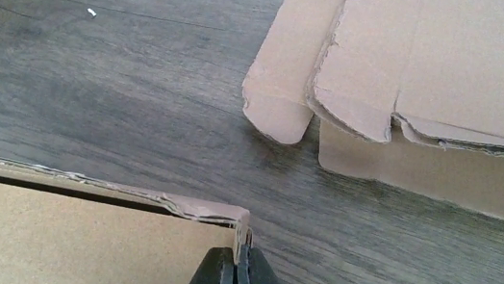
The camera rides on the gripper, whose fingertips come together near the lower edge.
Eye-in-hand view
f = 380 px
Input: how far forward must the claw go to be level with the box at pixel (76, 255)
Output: 0.8 cm
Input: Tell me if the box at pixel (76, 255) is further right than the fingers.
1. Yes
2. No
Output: 2
